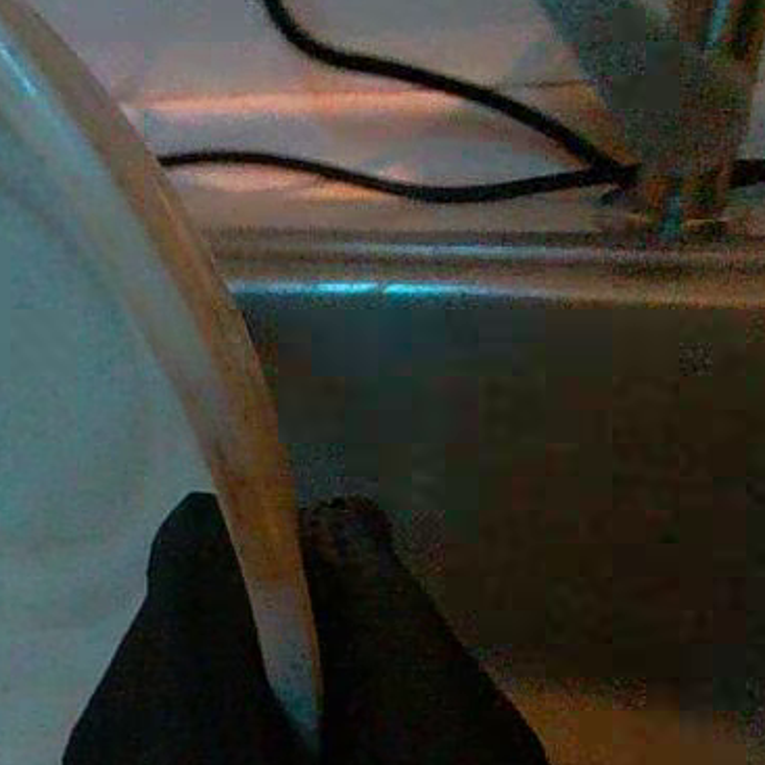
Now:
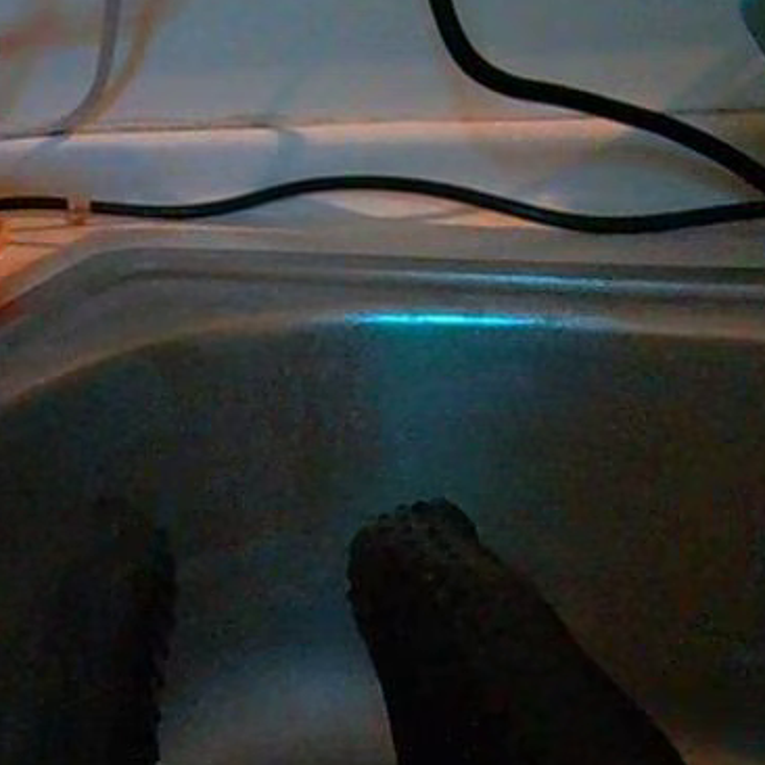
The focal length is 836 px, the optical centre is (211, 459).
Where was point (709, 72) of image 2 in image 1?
[531, 48]
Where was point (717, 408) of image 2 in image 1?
[534, 365]
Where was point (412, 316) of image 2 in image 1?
[254, 286]
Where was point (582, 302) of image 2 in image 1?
[411, 268]
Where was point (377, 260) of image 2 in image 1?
[225, 232]
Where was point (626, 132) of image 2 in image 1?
[459, 106]
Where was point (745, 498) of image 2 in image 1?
[563, 449]
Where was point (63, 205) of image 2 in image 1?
out of view
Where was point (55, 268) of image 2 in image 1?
out of view
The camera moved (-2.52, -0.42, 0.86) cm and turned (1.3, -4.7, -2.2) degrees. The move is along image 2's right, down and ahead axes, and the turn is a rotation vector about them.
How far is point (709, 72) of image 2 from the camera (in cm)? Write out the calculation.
Same point in image 1: (531, 48)
Lens distortion: small
With the camera's turn undone = (531, 48) rotated by (-1.3, 4.7, 2.2) degrees = (624, 71)
Disparity in x = 624 - 709 = -85 px
Pixels from centre = 624 - 211 = 413 px
Depth = (focal length × move right - pixels from centre × move ahead) / disparity = (836 × (-2.52) - 413 × 0.86) / (-85) = (-2106.72 - 355.18) / (-85) = -2461.9 / (-85) = 29.0 cm
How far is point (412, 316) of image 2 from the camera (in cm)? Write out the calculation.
Same point in image 1: (254, 286)
Lens distortion: small
With the camera's turn undone = (254, 286) rotated by (-1.3, 4.7, 2.2) degrees = (329, 308)
Disparity in x = 329 - 412 = -83 px
Pixels from centre = 329 - 211 = 118 px
Depth = (focal length × move right - pixels from centre × move ahead) / disparity = (836 × (-2.52) - 118 × 0.86) / (-83) = (-2106.72 - 101.48) / (-83) = -2208.2 / (-83) = 26.6 cm
